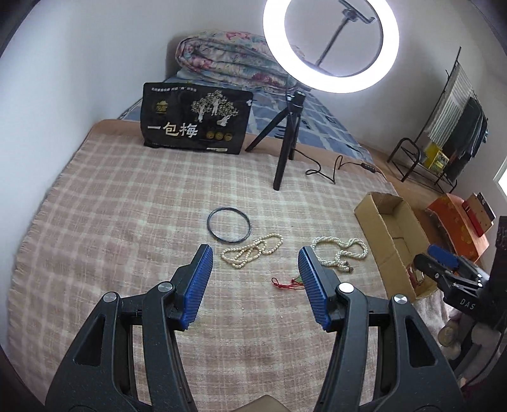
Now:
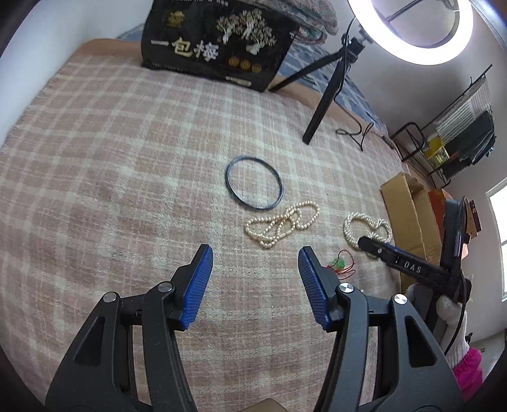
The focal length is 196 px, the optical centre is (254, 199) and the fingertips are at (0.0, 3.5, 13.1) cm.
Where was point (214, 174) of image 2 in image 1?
[199, 222]
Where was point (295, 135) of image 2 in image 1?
[265, 184]
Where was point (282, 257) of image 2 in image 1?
[250, 274]
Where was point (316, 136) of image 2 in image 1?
[285, 181]
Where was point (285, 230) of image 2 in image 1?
[252, 255]
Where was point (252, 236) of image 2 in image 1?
[226, 260]
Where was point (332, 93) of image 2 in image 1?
[288, 144]
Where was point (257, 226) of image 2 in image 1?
[230, 254]
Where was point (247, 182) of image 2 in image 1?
[223, 225]
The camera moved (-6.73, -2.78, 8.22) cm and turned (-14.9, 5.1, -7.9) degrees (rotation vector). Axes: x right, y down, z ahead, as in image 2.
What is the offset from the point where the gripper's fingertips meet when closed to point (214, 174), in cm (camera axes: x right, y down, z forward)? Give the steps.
Same point in image 1: (199, 222)
Lens distortion: small
With the camera's turn undone = (199, 222) rotated by (14.9, -5.1, 7.9) degrees = (180, 161)
Shift in x = 180 - 214 = -34 px
Pixels from centre = 180 - 254 = -74 px
Depth = (focal length × move right - pixels from centre × move ahead) / shift = (196 × (-6.73) - (-74) × 8.22) / (-34) = (-1319.08 - (-608.28)) / (-34) = -710.8 / (-34) = 20.9 cm
Right of the camera ≈ -4.4 cm
Down from the camera ≈ -2.8 cm
From the fingertips = (right, down, depth) - fingertips = (-4.4, -2.8, 20.9) - (0.0, 3.5, 13.1) = (-4.4, -6.3, 7.8) cm
Is that point where the fingertips would close? no
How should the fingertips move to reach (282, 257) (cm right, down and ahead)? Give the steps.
Same point in image 1: (250, 274)
Lens distortion: small
With the camera's turn undone = (250, 274) rotated by (14.9, -5.1, 7.9) degrees = (227, 218)
Shift in x = 227 - 282 = -55 px
Pixels from centre = 227 - 254 = -27 px
Depth = (focal length × move right - pixels from centre × move ahead) / shift = (196 × (-6.73) - (-27) × 8.22) / (-55) = (-1319.08 - (-221.94)) / (-55) = -1097.14 / (-55) = 19.9 cm
Right of the camera ≈ 3.0 cm
Down from the camera ≈ 6.1 cm
From the fingertips = (right, down, depth) - fingertips = (3.0, 6.1, 19.9) - (0.0, 3.5, 13.1) = (3.0, 2.6, 6.8) cm
Is that point where the fingertips would close? no
